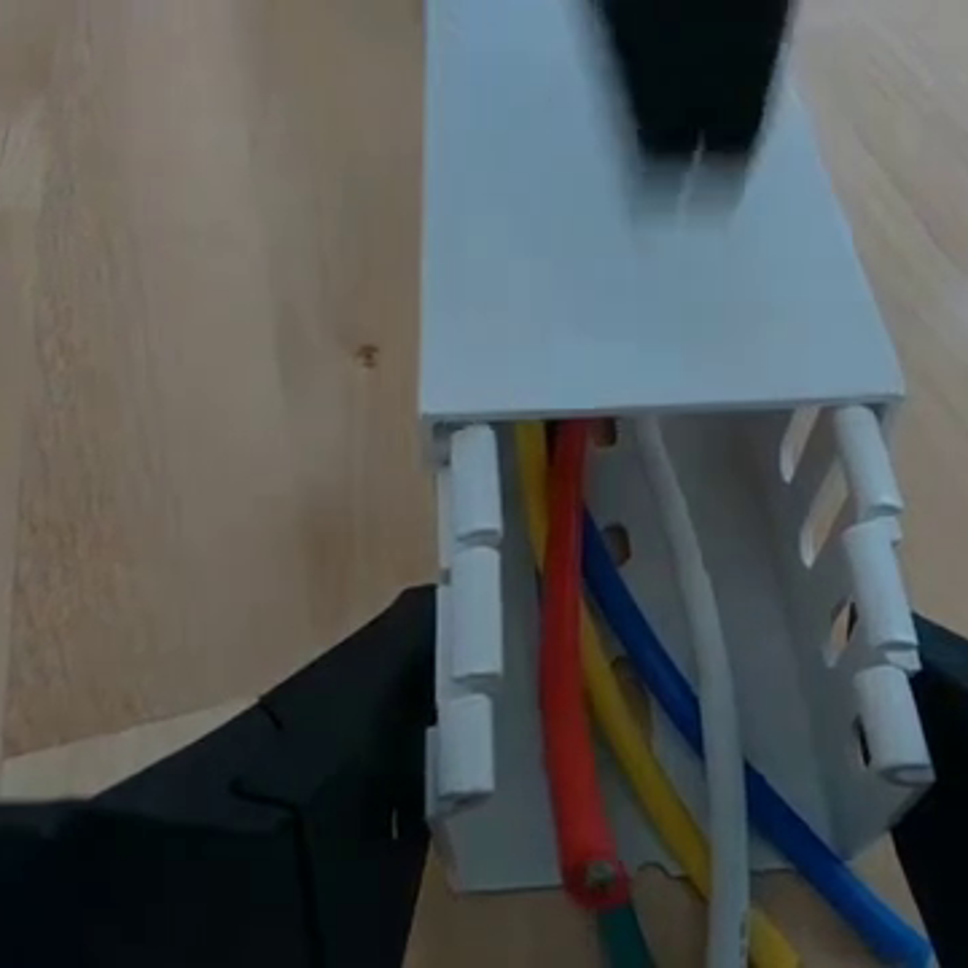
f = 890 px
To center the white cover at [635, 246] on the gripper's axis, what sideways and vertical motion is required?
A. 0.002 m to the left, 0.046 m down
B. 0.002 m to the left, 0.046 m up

B.

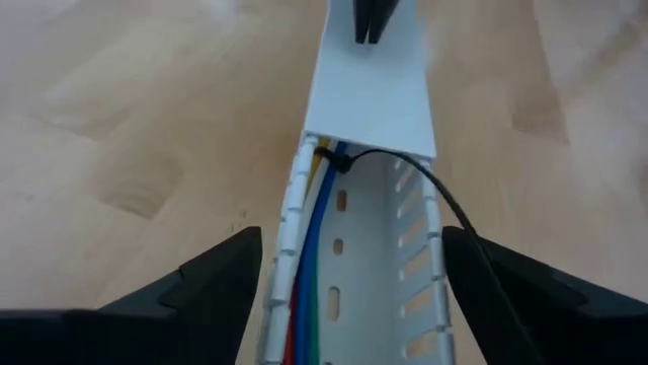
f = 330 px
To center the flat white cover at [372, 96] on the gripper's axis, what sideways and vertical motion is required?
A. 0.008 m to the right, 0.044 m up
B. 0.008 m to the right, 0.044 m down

A.

